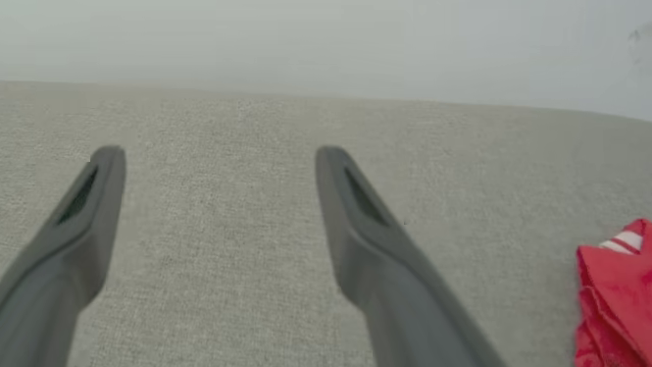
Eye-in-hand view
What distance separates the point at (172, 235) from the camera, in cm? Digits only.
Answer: 29.1
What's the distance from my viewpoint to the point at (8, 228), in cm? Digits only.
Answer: 27.8
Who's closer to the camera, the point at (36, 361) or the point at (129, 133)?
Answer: point at (36, 361)
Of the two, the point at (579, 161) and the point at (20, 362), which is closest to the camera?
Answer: point at (20, 362)
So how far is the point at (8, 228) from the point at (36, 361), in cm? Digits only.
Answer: 27.5
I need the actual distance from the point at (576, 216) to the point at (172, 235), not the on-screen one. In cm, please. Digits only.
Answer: 26.1
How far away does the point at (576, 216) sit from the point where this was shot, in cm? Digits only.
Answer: 35.4
